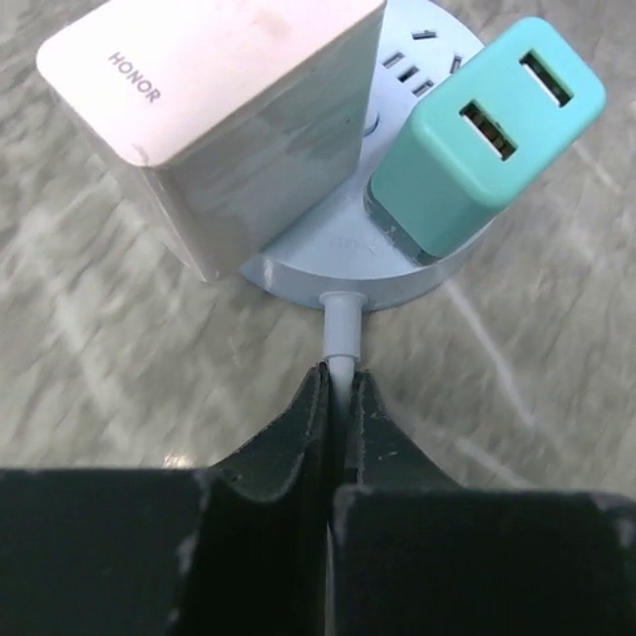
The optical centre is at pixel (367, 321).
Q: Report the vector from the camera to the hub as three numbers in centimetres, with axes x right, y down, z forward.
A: (-0.7, -1.7, 14.1)
